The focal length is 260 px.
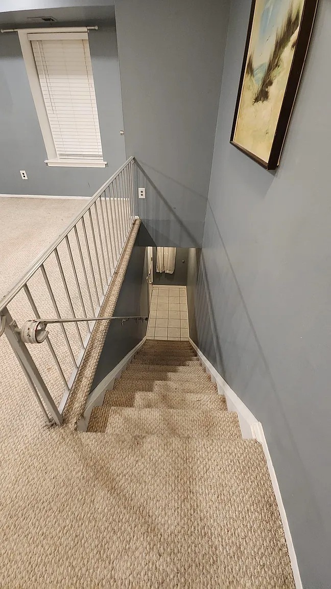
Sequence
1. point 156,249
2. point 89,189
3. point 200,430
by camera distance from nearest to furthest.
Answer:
1. point 200,430
2. point 89,189
3. point 156,249

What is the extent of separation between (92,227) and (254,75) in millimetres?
1179

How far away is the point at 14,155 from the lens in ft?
12.0

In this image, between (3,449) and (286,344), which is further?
(3,449)

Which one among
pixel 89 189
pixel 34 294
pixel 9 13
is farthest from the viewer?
pixel 89 189

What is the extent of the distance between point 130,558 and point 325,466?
0.68 metres

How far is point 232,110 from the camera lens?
1.89 metres

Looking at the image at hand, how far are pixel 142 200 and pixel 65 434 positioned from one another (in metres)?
2.58

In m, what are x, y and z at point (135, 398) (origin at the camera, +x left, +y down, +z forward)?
(0.22, 0.76, 1.89)

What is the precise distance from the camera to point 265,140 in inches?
43.3

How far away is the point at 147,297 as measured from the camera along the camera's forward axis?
17.1ft

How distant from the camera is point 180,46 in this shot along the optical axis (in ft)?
7.16

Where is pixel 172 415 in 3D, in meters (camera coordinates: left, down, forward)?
(-0.04, 0.69, 1.48)

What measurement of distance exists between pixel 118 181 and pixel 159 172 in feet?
2.10

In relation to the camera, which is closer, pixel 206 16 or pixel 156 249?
pixel 206 16

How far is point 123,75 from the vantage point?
2.33m

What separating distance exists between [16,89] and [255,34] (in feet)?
10.7

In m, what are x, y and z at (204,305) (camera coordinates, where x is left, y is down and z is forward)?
(-0.49, 0.14, 3.25)

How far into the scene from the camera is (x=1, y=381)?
142cm

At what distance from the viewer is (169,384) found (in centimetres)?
227

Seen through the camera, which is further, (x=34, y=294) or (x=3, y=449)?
(x=34, y=294)

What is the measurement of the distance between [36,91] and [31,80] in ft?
0.38

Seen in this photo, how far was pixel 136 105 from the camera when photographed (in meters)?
2.48
